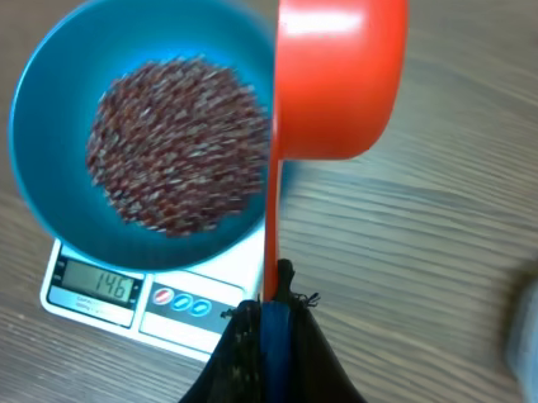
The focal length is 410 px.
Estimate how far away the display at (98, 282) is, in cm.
30.6
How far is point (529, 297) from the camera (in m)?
0.300
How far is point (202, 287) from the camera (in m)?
0.301
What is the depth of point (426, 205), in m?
0.329
